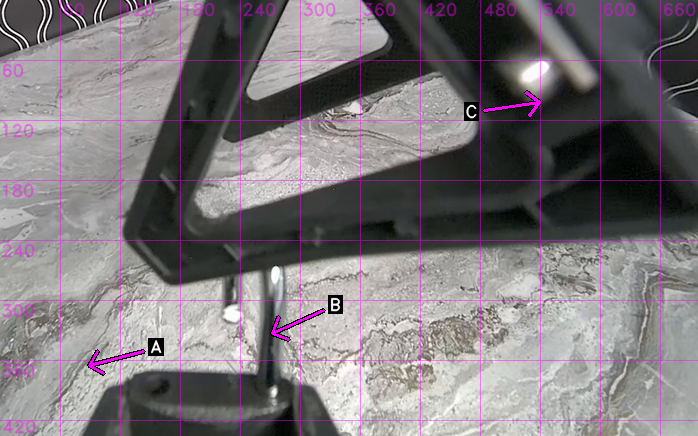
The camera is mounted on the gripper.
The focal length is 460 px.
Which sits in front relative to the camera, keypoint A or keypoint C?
Keypoint C.
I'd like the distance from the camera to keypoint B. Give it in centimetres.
9.1 cm.
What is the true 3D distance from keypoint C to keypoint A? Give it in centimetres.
31.9 cm.
